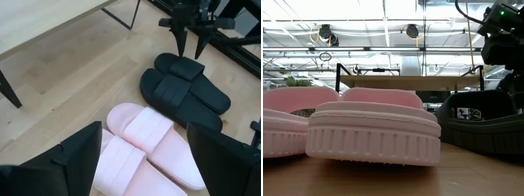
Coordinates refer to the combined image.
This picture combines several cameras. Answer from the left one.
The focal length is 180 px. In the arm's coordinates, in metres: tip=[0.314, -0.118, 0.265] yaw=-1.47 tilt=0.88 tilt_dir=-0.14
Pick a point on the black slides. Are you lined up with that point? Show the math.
Black slides: pixel (184, 92)
Where the gripper would land if lowered vertically: (101, 171)
Offset right in the image ≈ 0.179 m
Offset up in the image ≈ 0.176 m
Image right, in the arm's axes = (cos(yaw), sin(yaw)) = (cos(-1.47), sin(-1.47)) = (0.101, -0.995)
Image up, in the arm's axes = (-sin(yaw), cos(yaw)) = (0.995, 0.101)
Move = offset right * image right + offset up * image up = 0.179 * (0.101, -0.995) + 0.176 * (0.995, 0.101) = (0.193, -0.160) m
Target = tip + move = (0.314, -0.118) + (0.193, -0.160) = (0.507, -0.278) m
Distance to move = sqrt(0.193^2 + (-0.160)^2) = 0.251 m
Lined up (within 0.02 m)? 0.251 >= 0.02, so no
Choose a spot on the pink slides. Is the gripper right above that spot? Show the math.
Pink slides: pixel (146, 142)
Where the gripper would land if lowered vertically: (101, 171)
Offset right in the image ≈ 0.082 m
Offset up in the image ≈ 0.055 m
Image right, in the arm's axes = (cos(yaw), sin(yaw)) = (cos(-1.47), sin(-1.47)) = (0.101, -0.995)
Image up, in the arm's axes = (-sin(yaw), cos(yaw)) = (0.995, 0.101)
Move = offset right * image right + offset up * image up = 0.082 * (0.101, -0.995) + 0.055 * (0.995, 0.101) = (0.063, -0.076) m
Target = tip + move = (0.314, -0.118) + (0.063, -0.076) = (0.377, -0.194) m
Distance to move = sqrt(0.063^2 + (-0.076)^2) = 0.099 m
Lined up (within 0.02 m)? 0.099 >= 0.02, so no
